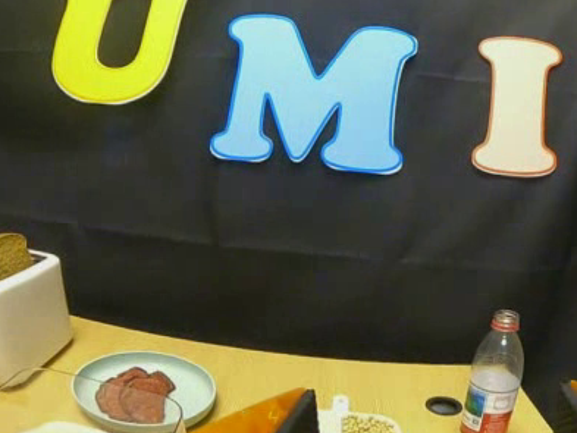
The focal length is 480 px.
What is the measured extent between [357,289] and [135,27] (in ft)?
2.37

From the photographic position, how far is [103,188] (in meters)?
0.90

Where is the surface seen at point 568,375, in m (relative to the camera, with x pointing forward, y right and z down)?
(0.747, 0.514, 0.363)

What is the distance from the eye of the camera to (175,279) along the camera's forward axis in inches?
35.53

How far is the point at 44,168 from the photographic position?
90.9cm

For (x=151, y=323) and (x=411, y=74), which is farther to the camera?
(x=151, y=323)

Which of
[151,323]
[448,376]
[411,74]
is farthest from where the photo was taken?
[151,323]

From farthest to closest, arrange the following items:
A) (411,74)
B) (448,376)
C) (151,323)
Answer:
(151,323), (411,74), (448,376)

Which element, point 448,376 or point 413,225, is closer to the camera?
point 448,376

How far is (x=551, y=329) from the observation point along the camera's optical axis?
788 mm

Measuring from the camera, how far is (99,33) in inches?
33.55

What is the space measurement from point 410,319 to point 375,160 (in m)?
0.34

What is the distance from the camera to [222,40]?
83.4cm

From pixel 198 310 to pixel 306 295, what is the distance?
0.716ft

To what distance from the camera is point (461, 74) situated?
0.78 metres

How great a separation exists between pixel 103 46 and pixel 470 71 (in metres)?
0.73

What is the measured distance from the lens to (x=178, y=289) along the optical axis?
0.90 meters

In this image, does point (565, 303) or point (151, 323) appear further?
point (151, 323)

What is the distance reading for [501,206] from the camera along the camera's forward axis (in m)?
0.79

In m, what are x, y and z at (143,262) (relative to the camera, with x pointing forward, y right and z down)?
(0.909, -0.294, 0.101)

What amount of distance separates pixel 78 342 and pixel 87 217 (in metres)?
0.29

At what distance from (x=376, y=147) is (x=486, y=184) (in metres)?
0.21

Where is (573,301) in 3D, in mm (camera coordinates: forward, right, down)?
(760, 524, 193)
